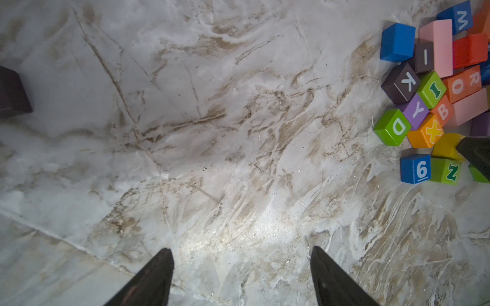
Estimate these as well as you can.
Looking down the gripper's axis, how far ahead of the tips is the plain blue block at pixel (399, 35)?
15.8 centimeters more.
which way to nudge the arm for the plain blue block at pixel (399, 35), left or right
Right for the plain blue block at pixel (399, 35).
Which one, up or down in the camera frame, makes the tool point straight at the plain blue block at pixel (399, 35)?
Shift up.
